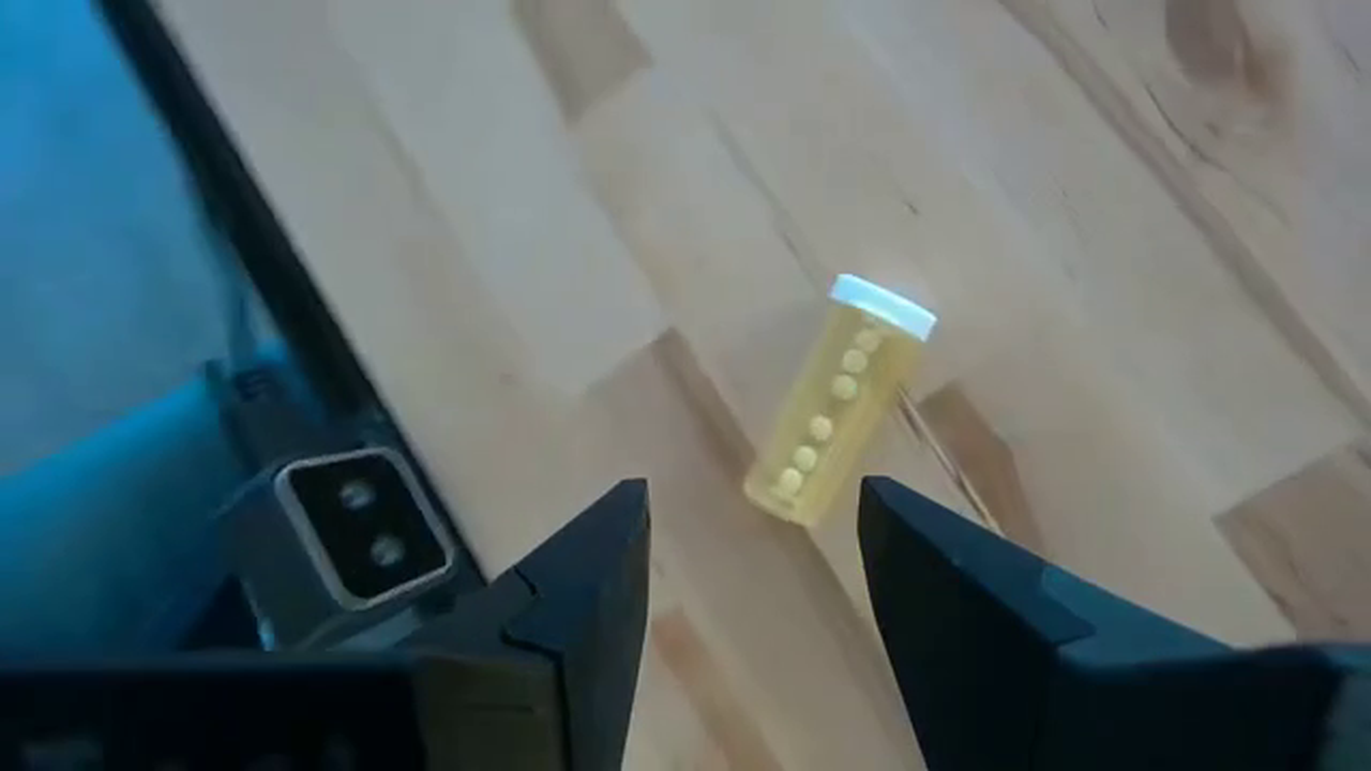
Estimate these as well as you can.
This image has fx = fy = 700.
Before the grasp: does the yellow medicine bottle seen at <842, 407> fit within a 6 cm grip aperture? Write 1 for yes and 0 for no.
1

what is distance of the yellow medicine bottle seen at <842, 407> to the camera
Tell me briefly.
The yellow medicine bottle seen at <842, 407> appears at a camera distance of 0.191 m.

